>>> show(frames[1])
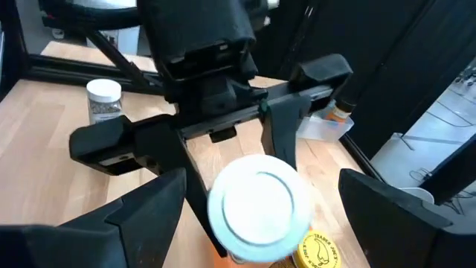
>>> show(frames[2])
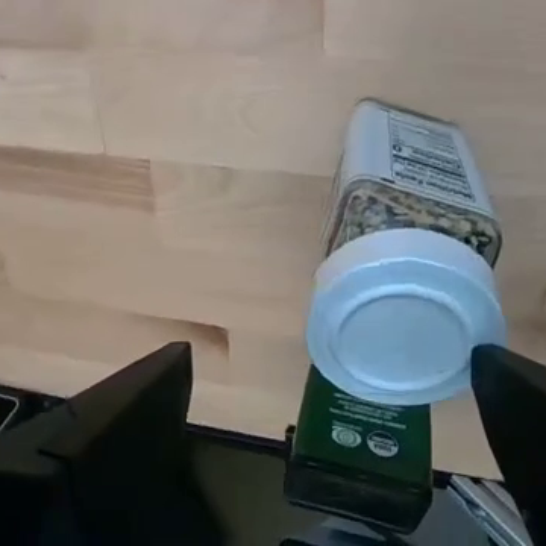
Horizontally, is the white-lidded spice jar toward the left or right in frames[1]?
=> left
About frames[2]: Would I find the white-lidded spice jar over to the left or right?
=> right
